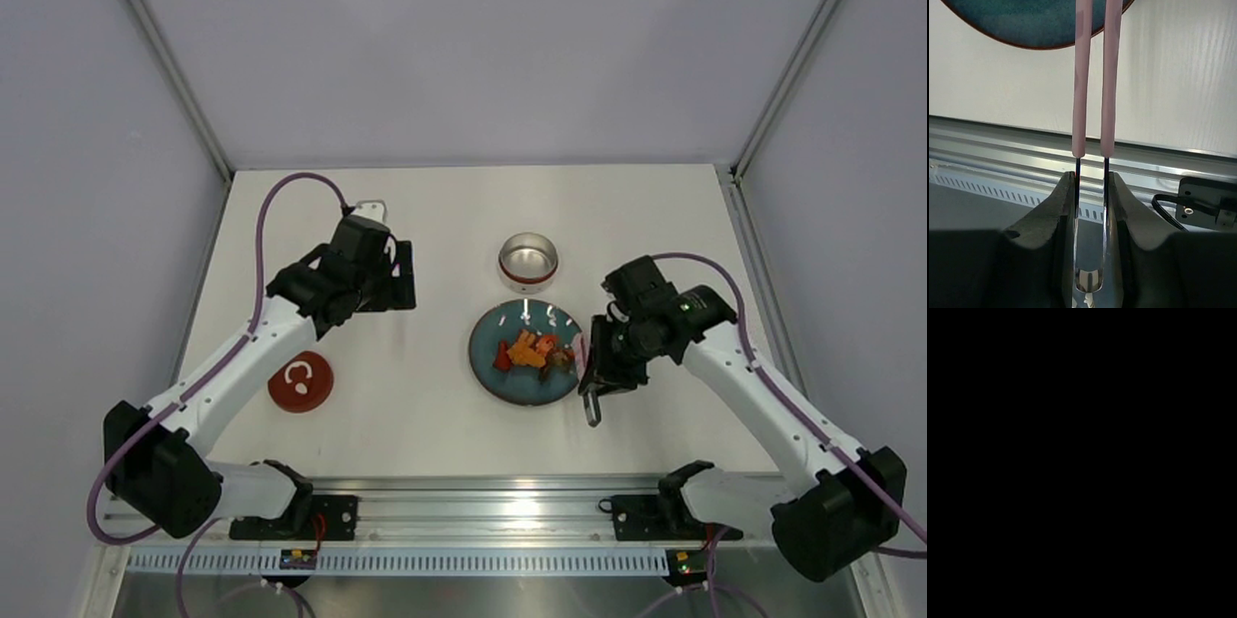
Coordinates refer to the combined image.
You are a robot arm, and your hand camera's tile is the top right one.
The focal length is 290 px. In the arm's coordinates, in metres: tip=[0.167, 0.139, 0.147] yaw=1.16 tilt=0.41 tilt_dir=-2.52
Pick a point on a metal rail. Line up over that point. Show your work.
Metal rail: pixel (1213, 169)
Spot straight below the gripper: (1150, 67)
Error right in the image ≈ 0.075 m
Error up in the image ≈ -0.099 m
Image right, in the arm's axes = (cos(yaw), sin(yaw)) = (cos(1.16), sin(1.16)) = (0.399, 0.917)
Image up, in the arm's axes = (-sin(yaw), cos(yaw)) = (-0.917, 0.399)
Move = error right · image right + error up · image up = 0.075 · (0.399, 0.917) + (-0.099) · (-0.917, 0.399) = (0.121, 0.029) m
New position = tip + move = (0.167, 0.139) + (0.121, 0.029) = (0.288, 0.168) m
Length of the move = √(0.121² + 0.029²) = 0.124 m
Lined up before the move (within 0.02 m)? 0.124 ≥ 0.02, so no
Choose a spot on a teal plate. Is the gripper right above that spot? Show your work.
Teal plate: pixel (1019, 18)
Spot straight below the gripper: (1150, 67)
Error right in the image ≈ -0.109 m
Error up in the image ≈ 0.037 m
Image right, in the arm's axes = (cos(yaw), sin(yaw)) = (cos(1.16), sin(1.16)) = (0.399, 0.917)
Image up, in the arm's axes = (-sin(yaw), cos(yaw)) = (-0.917, 0.399)
Move = error right · image right + error up · image up = -0.109 · (0.399, 0.917) + 0.037 · (-0.917, 0.399) = (-0.077, -0.085) m
New position = tip + move = (0.167, 0.139) + (-0.077, -0.085) = (0.090, 0.054) m
Length of the move = √((-0.077)² + (-0.085)²) = 0.115 m
Lined up (within 0.02 m)? 0.115 ≥ 0.02, so no
